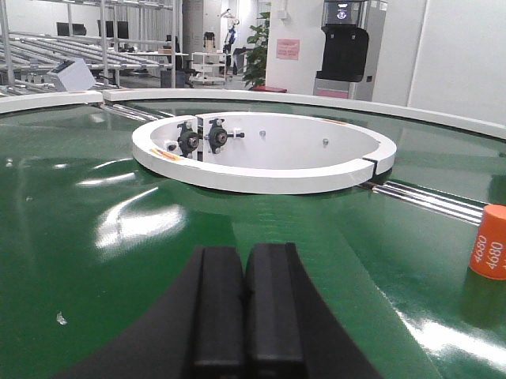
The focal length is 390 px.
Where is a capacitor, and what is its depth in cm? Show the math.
Location: (490, 244)
Opposite edges: (487, 205), (487, 278)
Span in pixels = 278 - 205 = 73 px
Real span ≈ 8.4 cm
Distance from the camera = focal length × real span / span in pixels = 390 × 8.4 / 73 = 44.9 cm
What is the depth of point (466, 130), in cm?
129.6
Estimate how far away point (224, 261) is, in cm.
10.7
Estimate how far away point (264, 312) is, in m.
0.085
